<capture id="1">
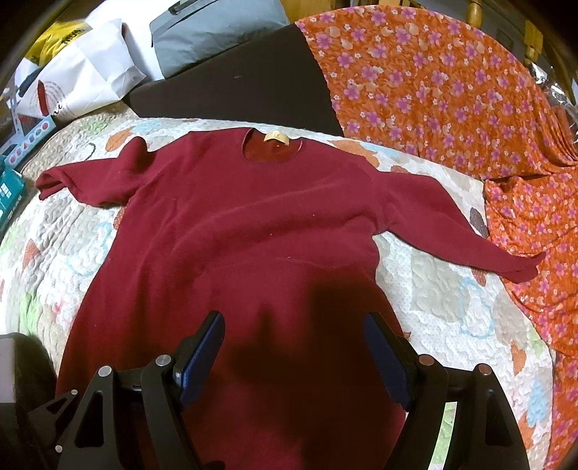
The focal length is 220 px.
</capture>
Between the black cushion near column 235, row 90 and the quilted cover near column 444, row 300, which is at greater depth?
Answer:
the black cushion
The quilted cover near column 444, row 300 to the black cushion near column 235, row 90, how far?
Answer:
0.551 m
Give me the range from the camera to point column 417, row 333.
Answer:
0.203 m
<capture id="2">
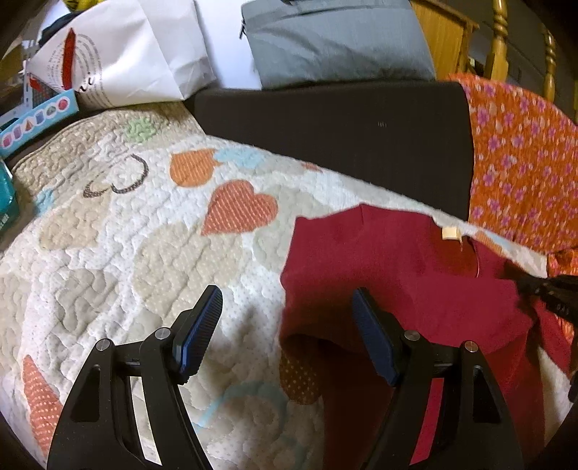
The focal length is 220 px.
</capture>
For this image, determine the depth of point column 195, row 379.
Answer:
0.121 m
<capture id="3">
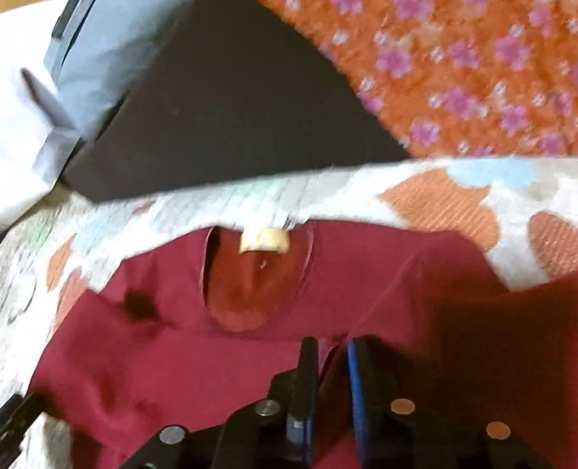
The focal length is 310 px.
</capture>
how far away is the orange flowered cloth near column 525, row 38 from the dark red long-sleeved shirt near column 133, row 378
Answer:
0.436 m
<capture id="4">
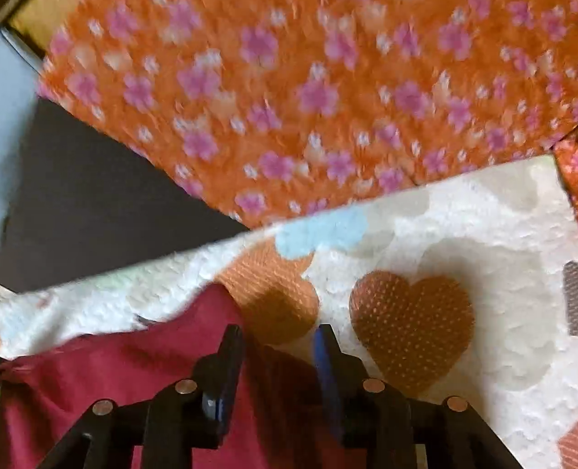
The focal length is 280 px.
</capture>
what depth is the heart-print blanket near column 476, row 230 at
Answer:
0.203 m
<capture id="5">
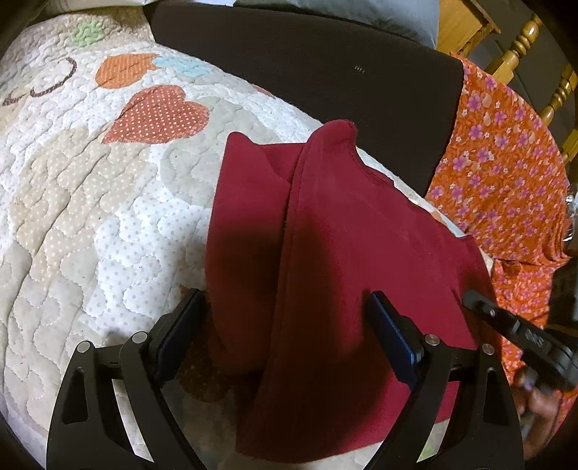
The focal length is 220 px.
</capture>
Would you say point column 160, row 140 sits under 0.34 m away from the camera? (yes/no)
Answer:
yes
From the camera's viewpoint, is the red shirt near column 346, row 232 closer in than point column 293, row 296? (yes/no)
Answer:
no
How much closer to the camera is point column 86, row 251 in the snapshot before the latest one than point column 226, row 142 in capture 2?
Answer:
0.065 m
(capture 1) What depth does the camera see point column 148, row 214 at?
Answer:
0.249 m
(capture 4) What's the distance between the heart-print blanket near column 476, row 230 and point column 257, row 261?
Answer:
0.196 m
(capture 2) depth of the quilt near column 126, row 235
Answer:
0.187 m
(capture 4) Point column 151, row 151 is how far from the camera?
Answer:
0.232 m
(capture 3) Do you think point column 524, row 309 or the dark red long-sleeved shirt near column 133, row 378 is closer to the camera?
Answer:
point column 524, row 309
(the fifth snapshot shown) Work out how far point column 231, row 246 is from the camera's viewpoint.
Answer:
0.123 m
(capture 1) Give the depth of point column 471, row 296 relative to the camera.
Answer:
0.233 m
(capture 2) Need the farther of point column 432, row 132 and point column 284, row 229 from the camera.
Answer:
point column 432, row 132
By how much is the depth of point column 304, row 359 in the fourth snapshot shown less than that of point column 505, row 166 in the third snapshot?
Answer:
0.064 m
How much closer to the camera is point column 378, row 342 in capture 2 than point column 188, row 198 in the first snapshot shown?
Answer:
0.191 m
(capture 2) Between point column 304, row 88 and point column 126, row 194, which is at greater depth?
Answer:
point column 304, row 88
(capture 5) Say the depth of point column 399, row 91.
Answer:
0.256 m
